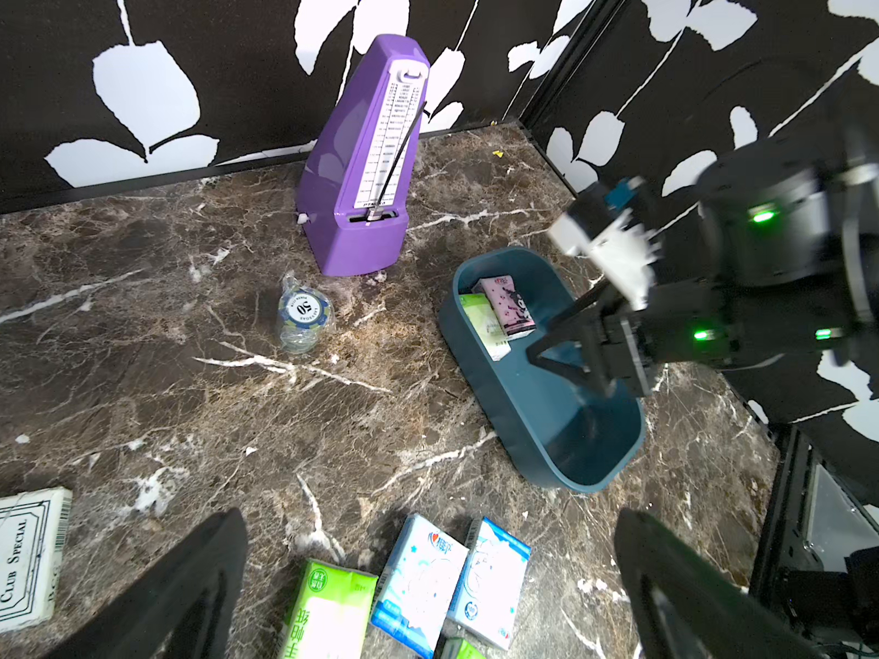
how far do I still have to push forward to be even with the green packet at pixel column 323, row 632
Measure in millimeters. about 66 millimeters
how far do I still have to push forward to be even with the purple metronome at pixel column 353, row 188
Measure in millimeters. about 288 millimeters
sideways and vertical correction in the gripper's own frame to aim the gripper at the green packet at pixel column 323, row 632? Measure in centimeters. left: 7.4 centimeters, down: 19.1 centimeters
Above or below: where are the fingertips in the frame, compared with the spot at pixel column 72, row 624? above
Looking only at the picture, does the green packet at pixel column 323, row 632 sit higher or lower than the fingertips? lower
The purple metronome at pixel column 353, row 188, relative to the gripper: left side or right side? left
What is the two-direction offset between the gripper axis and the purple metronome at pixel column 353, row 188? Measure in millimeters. left: 76 millimeters, up: 35 millimeters
